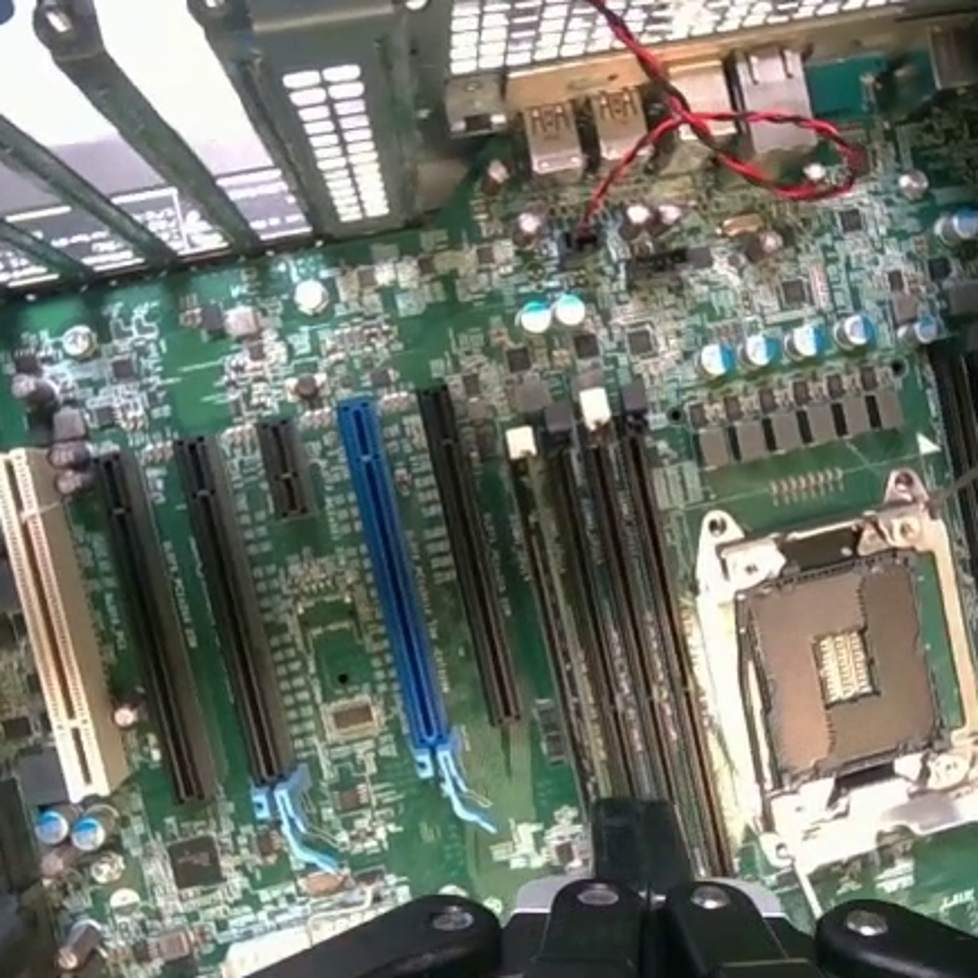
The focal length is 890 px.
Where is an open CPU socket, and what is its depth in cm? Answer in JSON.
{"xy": [835, 671], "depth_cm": 25.1}
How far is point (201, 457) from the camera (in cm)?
21.7
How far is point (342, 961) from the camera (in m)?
0.08
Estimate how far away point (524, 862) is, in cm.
24.1
